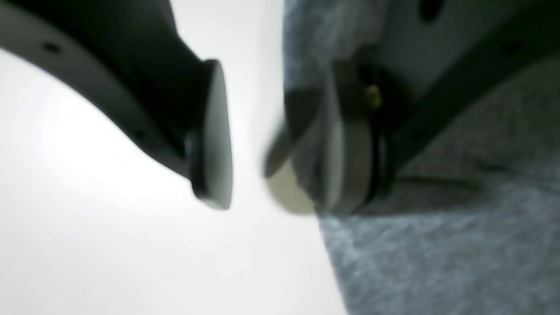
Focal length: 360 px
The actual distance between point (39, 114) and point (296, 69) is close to 0.11 m.
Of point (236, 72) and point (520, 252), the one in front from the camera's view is point (520, 252).
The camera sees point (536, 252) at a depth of 0.10 m.
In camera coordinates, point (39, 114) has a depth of 0.15 m.
